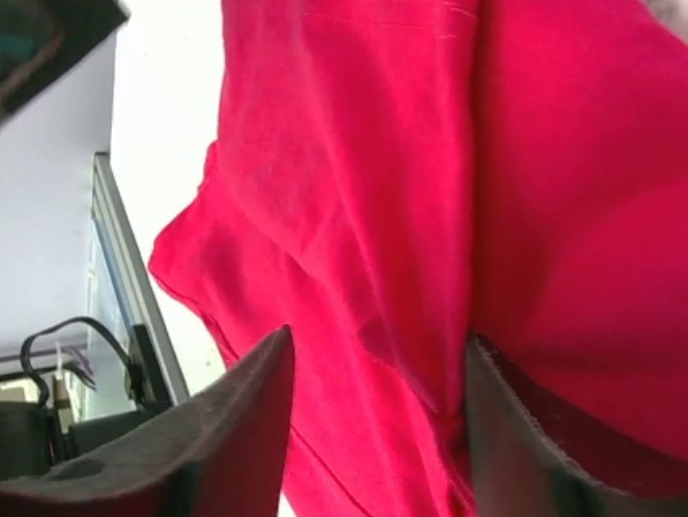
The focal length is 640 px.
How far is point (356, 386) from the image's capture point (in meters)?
0.201

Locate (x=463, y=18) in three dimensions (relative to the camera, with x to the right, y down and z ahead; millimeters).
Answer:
(27, -54, 140)

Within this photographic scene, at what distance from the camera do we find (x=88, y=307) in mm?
792

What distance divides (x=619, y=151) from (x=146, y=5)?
1.296 ft

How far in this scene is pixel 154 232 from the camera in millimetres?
476

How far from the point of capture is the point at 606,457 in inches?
2.92

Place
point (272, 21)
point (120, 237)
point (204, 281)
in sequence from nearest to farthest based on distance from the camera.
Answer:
point (272, 21) → point (204, 281) → point (120, 237)

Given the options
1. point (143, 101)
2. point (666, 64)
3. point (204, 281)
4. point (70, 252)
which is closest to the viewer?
point (666, 64)

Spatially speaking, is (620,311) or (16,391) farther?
(16,391)

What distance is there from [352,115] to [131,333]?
1.380 feet

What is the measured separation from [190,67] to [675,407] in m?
0.323

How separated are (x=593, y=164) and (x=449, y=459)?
76 mm

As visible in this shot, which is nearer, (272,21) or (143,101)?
(272,21)

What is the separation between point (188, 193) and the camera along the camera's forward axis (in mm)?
392

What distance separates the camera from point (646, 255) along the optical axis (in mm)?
113

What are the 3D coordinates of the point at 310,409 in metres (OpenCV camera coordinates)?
(-0.012, 0.054, 0.227)

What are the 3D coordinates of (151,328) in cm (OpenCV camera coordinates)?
(-15.1, 5.5, 50.9)

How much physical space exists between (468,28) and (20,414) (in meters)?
0.409

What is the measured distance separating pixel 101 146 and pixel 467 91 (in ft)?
1.905

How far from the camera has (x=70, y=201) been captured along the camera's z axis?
68.4cm

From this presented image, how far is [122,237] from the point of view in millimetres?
570

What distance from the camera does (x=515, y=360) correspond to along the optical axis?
0.139 meters

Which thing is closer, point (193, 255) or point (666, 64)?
point (666, 64)
